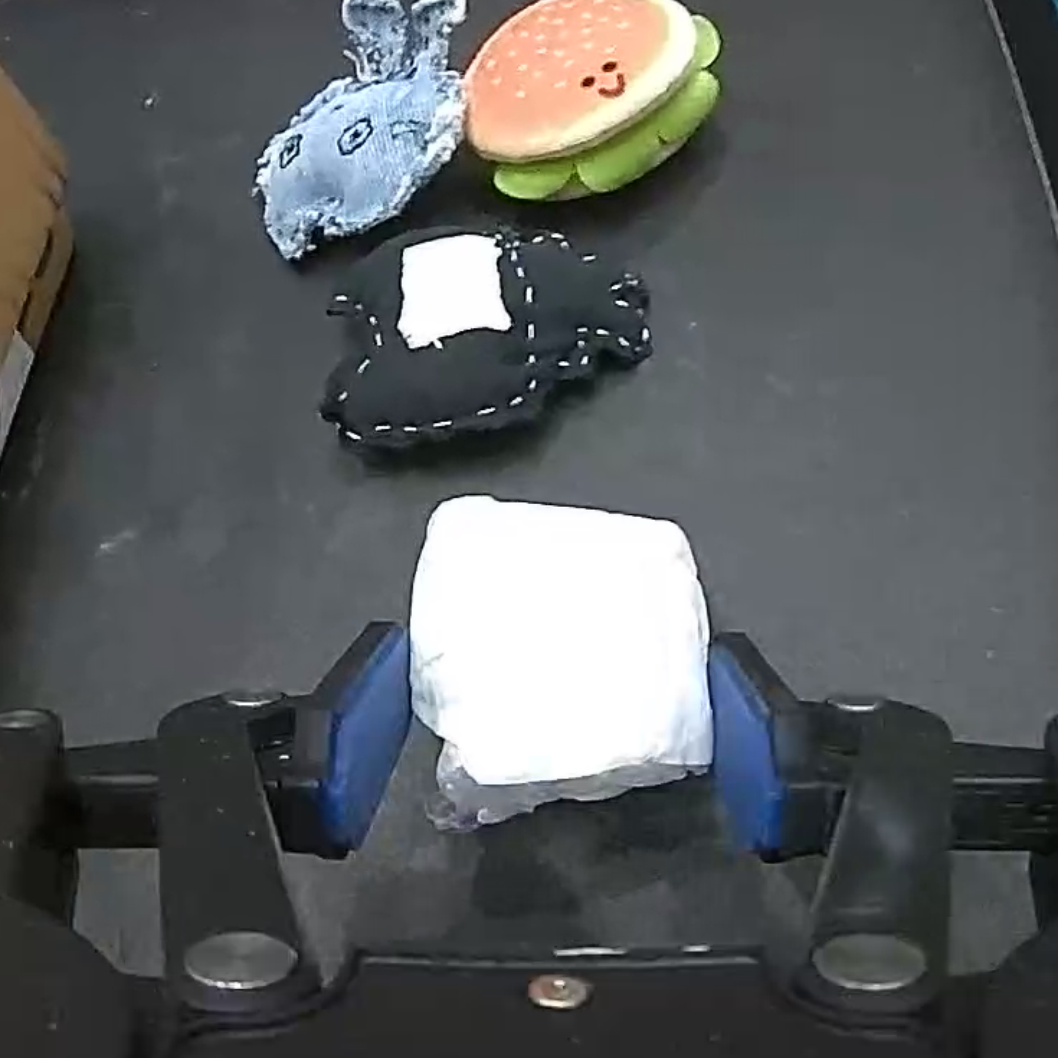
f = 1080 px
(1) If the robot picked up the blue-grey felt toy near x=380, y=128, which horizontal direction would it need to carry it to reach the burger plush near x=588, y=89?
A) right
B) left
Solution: A
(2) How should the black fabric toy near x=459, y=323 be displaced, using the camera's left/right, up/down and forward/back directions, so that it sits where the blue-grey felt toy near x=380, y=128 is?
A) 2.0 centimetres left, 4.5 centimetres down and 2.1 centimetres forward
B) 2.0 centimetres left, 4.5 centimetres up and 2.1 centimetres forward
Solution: B
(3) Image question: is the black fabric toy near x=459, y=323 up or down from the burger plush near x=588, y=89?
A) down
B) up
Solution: A
